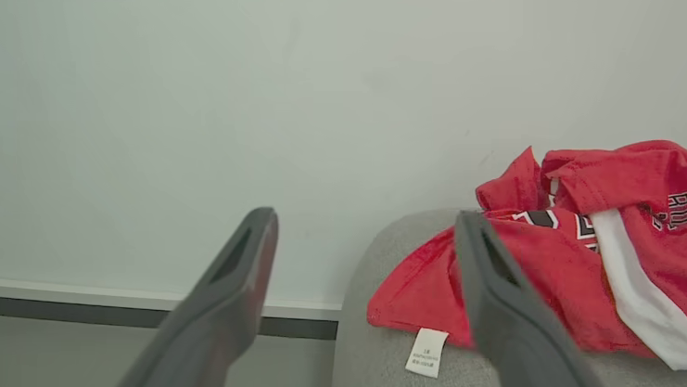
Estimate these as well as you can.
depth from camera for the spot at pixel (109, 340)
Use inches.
28.0
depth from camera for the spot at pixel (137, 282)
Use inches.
27.8
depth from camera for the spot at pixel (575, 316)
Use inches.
10.8
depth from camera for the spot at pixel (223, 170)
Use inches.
24.4
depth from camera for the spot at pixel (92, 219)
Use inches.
25.8
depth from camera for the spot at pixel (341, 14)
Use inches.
20.8
